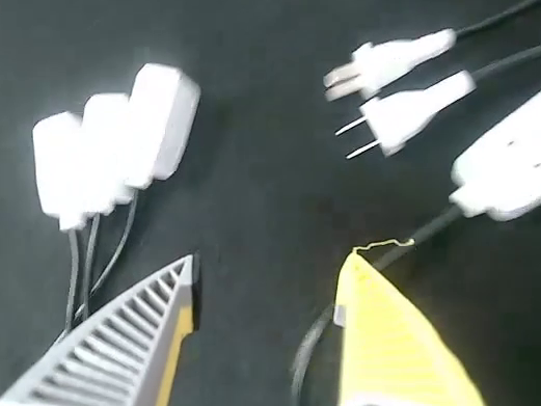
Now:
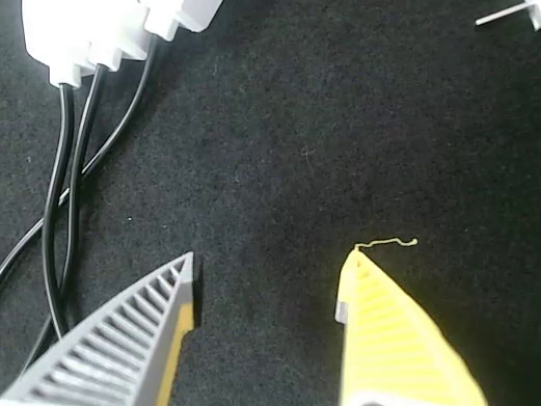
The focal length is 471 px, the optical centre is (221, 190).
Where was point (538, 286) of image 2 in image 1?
hidden
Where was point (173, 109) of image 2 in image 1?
[154, 236]
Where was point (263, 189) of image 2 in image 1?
[224, 286]
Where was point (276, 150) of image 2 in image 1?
[230, 256]
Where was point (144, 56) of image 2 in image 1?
[130, 201]
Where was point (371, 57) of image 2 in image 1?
[284, 186]
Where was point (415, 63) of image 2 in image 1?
[313, 187]
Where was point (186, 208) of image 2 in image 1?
hidden
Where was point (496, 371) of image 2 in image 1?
hidden
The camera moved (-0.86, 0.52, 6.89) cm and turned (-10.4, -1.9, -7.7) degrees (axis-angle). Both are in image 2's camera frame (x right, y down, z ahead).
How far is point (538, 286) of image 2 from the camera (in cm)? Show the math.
Match in image 1: hidden, so can't triangulate
Depth by eye: about 13.3 cm
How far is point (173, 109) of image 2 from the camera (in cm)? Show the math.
Match in image 1: (154, 236)
Lens distortion: small
With the camera's turn undone = (154, 236) rotated by (10.4, 1.9, 7.7) degrees = (170, 142)
Parallax in y = 142 - 109 = 33 px
Pixels from centre = 142 - 190 = -48 px
Depth = (focal length * move down - pixels from centre * move ahead) / parallax = (471 * 0.52 - (-48) * 6.89) / 33 = (244.92 - (-330.72)) / 33 = 575.64 / 33 = 17.4 cm
